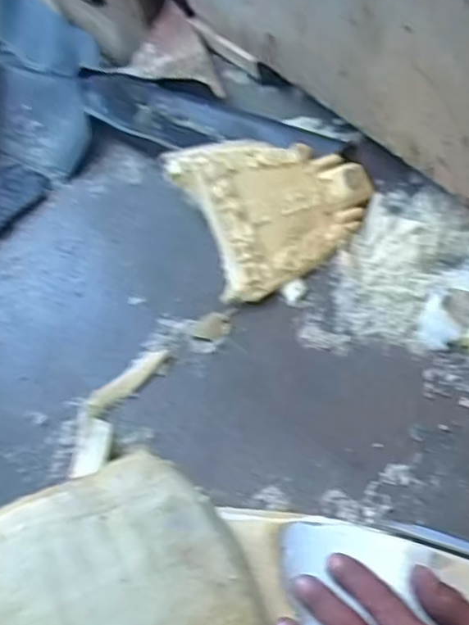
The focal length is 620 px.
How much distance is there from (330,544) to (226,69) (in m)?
0.66

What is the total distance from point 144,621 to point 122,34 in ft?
2.97

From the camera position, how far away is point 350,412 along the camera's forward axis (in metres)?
0.57

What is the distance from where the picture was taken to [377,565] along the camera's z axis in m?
0.36

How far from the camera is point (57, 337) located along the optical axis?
67.8cm

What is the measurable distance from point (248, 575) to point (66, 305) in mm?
405

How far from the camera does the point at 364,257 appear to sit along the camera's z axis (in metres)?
0.66

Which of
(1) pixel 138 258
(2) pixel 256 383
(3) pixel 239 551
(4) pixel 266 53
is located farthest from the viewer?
(4) pixel 266 53

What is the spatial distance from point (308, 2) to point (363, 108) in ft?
0.35

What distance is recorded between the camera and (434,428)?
0.54 m

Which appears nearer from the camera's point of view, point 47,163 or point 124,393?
point 124,393

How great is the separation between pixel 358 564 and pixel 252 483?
0.626 feet

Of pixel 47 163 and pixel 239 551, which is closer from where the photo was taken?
pixel 239 551

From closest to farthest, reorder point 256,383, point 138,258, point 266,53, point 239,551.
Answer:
point 239,551
point 256,383
point 138,258
point 266,53

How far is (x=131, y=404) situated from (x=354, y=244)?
11.12 inches

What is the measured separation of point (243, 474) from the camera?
553 millimetres

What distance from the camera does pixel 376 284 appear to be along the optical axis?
2.097 ft

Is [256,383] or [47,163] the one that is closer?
[256,383]

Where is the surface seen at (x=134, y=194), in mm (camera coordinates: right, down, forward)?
(-108, -127, 774)

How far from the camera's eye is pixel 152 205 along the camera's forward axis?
757mm

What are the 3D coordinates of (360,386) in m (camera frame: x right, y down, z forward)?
(0.121, 0.072, 0.583)

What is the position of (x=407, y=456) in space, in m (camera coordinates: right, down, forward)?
(0.155, 0.130, 0.532)

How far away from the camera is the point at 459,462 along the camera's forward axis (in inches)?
20.38
